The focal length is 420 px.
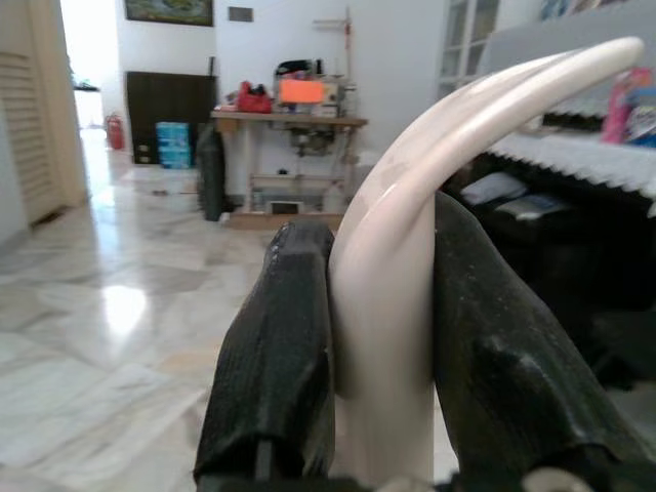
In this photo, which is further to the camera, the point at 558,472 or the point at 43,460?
the point at 43,460

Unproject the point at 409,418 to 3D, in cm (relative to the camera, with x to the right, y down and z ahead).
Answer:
(1.6, 3.4, 7.9)

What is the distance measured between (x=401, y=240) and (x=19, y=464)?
48.46 inches

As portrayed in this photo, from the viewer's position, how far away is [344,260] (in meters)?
0.07

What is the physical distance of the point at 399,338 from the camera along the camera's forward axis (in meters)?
0.07

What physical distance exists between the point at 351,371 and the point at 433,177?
37 millimetres

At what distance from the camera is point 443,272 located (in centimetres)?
6.5

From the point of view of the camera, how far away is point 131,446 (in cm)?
98.5

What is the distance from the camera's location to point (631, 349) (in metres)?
0.89

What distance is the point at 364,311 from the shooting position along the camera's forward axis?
70 millimetres

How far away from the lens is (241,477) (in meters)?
0.08

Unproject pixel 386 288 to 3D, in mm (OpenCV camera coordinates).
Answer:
(10, 8, 67)

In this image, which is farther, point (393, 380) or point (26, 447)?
point (26, 447)

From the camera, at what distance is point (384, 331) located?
0.231 ft

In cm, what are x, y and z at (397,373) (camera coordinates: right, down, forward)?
(1.2, 2.5, 7.5)

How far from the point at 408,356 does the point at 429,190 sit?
0.03 meters

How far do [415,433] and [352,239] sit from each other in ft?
0.14

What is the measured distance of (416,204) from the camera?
6.5 centimetres

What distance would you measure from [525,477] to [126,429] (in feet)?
3.83
